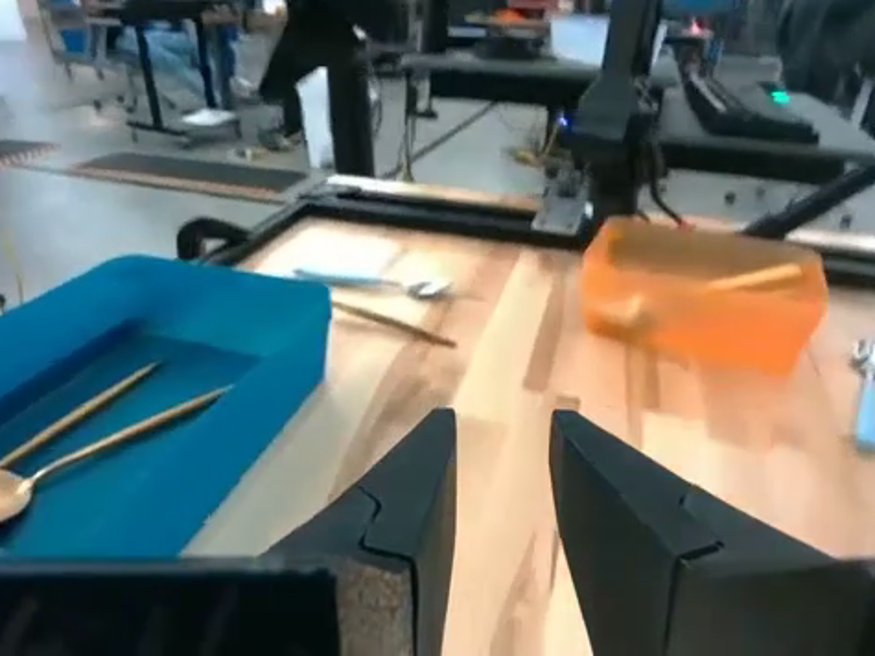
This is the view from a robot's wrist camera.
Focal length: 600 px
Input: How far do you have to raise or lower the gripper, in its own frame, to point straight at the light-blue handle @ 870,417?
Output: 14.3 centimeters down
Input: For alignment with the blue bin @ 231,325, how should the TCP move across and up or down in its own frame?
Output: 18.0 centimeters left; 9.7 centimeters down
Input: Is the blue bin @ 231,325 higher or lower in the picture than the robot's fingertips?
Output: Higher
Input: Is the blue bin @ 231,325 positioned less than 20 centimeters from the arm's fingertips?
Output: No
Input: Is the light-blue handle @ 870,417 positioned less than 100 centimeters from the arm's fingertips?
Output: Yes
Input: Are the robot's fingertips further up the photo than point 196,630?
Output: Yes
